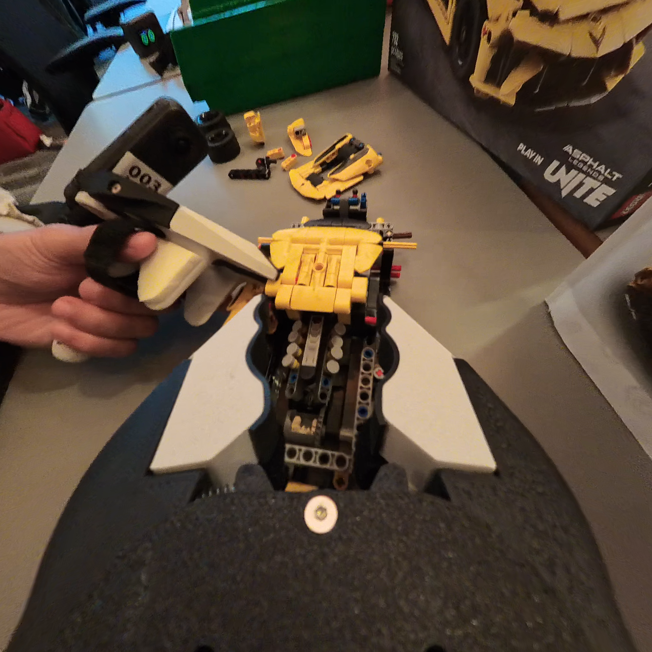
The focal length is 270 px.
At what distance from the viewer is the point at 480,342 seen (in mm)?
192

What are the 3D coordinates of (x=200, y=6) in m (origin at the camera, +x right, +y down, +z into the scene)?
(-0.208, -0.528, 0.452)

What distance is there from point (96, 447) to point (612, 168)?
41.5 centimetres

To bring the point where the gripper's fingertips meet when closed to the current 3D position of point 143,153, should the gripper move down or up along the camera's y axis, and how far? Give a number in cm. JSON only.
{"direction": "up", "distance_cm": 11.3}

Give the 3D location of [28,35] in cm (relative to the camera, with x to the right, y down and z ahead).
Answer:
(-89.2, -86.9, 81.9)

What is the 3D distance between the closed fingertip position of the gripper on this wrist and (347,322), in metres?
0.019

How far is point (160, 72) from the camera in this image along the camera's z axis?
55.5 cm

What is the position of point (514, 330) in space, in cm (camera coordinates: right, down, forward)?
(13.2, 0.3, 19.2)

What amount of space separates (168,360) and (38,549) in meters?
0.132

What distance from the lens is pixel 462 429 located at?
69 millimetres

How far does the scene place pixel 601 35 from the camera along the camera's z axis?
0.175 meters

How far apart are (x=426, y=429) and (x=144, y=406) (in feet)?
0.247

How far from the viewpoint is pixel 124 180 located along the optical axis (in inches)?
5.93

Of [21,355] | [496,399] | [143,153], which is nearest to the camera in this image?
[496,399]

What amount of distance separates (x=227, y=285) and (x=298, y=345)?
0.068 meters

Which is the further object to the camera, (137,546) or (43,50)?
(43,50)

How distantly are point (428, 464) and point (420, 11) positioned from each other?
18.50 inches

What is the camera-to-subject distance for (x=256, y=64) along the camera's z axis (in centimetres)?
37.6

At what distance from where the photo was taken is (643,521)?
5.28 inches

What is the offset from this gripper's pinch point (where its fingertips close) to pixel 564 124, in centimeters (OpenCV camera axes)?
(18.5, -14.0, 5.9)

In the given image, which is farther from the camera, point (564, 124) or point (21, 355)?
point (21, 355)

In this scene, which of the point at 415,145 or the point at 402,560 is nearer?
the point at 402,560

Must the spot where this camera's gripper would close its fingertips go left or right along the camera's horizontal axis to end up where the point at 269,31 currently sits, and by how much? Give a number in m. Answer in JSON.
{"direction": "left", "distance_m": 0.071}

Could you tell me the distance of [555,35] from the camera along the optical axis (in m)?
0.197

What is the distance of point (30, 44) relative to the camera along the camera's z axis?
0.811 meters

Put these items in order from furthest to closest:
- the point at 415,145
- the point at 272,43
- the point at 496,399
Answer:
the point at 272,43, the point at 415,145, the point at 496,399

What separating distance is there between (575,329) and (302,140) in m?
0.357
